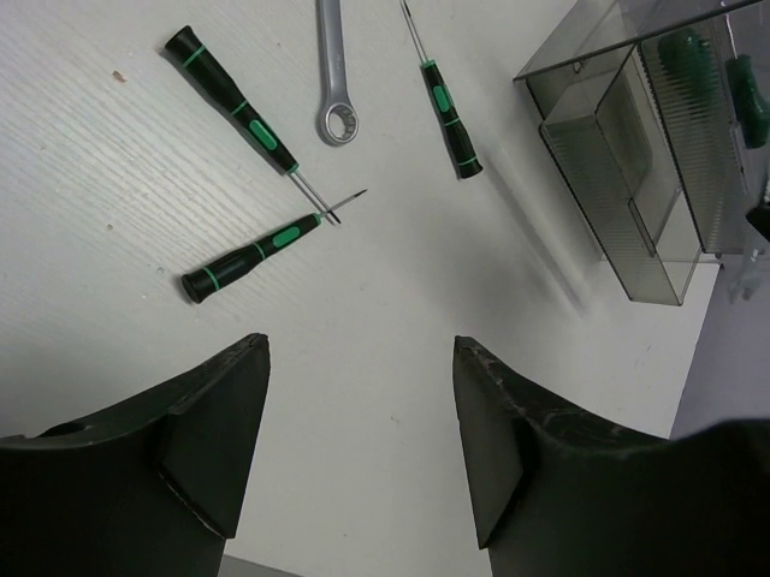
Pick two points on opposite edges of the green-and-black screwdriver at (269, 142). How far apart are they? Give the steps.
Real size ≈ 14.4 cm
Edge pixels: (175, 35), (339, 222)
Size in pixels = √((339 - 175)² + (222 - 35)²) = 249 px
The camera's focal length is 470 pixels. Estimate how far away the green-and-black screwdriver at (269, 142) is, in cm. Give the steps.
Distance from the camera = focal length × real size / size in pixels = 470 × 14.4 / 249 = 27.2 cm
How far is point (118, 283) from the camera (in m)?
0.255
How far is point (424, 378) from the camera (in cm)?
40.1
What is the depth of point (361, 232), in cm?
35.0
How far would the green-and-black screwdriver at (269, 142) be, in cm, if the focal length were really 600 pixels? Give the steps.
Distance from the camera = focal length × real size / size in pixels = 600 × 14.4 / 249 = 34.7 cm
